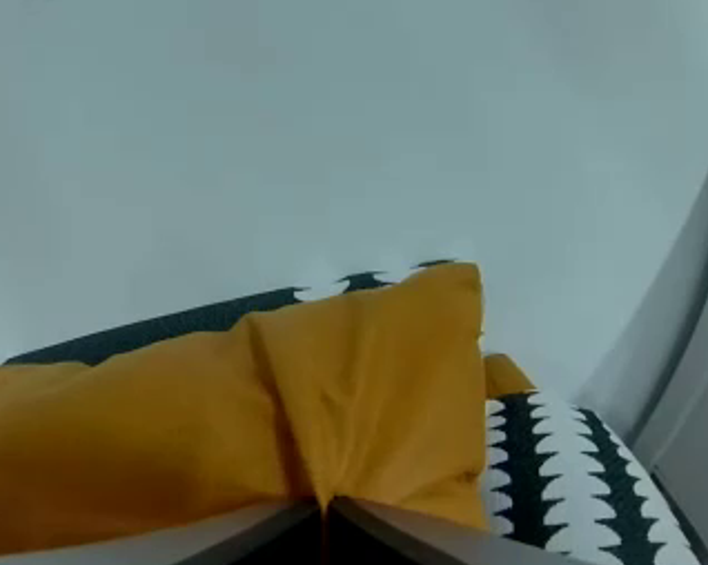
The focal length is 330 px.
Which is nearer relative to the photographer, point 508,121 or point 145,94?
point 145,94

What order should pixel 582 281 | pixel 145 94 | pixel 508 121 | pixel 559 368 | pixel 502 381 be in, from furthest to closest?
pixel 559 368 → pixel 582 281 → pixel 502 381 → pixel 508 121 → pixel 145 94

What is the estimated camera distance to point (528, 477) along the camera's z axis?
19.4 cm

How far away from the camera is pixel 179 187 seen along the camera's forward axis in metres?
0.25

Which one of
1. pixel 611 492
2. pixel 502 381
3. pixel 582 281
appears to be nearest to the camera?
pixel 611 492

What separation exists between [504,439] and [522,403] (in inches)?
1.58

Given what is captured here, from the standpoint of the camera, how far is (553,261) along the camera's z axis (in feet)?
1.07

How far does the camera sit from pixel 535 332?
14.40 inches

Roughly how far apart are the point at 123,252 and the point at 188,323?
0.290ft

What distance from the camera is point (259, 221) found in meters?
0.28

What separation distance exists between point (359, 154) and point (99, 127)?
0.690ft

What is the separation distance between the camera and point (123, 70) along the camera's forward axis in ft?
0.69

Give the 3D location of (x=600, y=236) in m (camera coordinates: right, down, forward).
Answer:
(0.261, -0.056, 0.322)

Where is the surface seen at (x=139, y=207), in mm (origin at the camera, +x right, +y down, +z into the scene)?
(-179, -68, 254)

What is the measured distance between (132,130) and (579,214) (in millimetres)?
406

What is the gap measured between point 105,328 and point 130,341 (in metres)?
0.05

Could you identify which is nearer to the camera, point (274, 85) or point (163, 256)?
point (274, 85)

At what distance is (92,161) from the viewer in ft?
0.76

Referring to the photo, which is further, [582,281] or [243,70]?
[582,281]

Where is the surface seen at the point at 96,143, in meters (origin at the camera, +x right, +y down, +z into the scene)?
(-0.204, -0.121, 0.227)

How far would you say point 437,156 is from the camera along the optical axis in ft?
0.90

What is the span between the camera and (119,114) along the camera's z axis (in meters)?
0.22

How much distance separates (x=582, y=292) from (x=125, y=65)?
0.48 metres
